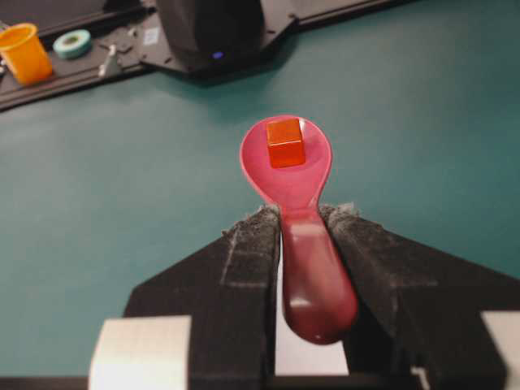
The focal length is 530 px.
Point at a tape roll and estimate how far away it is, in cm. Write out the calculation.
Location: (74, 42)
Edge pixels: (53, 50), (91, 40)
Span in the image = √((91 - 53)² + (50 - 40)²) = 39 px
Physical span ≈ 5.2 cm
Distance = focal length · physical span / span in the image = 530 · 5.2 / 39 = 70.7 cm
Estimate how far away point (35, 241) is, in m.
0.477
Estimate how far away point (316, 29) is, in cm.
62.9
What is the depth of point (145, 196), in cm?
49.0
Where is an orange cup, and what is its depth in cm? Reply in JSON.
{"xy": [24, 53], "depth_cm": 64.9}
